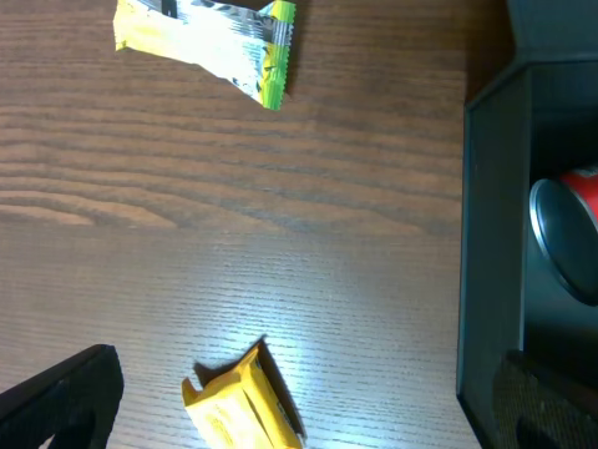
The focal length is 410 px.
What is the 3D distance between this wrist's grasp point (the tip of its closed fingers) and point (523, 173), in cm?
12.7

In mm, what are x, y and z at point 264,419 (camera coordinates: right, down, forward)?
(-21, 119, 247)

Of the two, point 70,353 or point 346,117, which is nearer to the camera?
point 346,117

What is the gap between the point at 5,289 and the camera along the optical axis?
292 millimetres

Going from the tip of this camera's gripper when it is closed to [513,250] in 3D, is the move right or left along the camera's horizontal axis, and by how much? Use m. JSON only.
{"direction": "right", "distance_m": 0.093}

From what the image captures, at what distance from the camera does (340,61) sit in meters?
0.249

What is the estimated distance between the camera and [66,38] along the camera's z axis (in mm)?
272

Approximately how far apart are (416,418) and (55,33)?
35.1cm

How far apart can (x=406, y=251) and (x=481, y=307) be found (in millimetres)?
55

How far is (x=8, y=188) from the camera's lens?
28.6cm

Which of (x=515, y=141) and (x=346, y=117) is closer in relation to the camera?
(x=515, y=141)

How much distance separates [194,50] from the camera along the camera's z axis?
231mm

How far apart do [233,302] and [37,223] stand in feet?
0.493

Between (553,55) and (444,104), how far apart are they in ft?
0.278

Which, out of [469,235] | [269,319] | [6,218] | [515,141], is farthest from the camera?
[6,218]

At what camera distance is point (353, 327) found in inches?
10.22

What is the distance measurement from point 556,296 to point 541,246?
33mm

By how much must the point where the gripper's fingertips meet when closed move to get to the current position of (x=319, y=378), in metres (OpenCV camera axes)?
(0.013, 0.067, 0.170)

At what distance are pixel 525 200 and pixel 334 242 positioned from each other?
0.118 metres

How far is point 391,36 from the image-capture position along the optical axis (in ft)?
0.801

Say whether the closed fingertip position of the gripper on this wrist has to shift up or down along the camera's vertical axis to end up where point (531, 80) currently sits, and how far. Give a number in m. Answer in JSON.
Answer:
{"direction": "up", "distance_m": 0.098}

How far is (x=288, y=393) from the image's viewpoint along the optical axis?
26.8cm

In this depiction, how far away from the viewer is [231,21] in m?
0.210

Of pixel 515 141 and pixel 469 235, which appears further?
pixel 469 235

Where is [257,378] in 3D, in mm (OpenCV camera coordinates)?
(-26, 96, 252)

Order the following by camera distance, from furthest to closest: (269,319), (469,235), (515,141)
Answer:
(269,319) > (469,235) > (515,141)

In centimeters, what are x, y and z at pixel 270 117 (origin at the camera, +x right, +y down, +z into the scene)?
(-1.8, -6.8, 25.7)
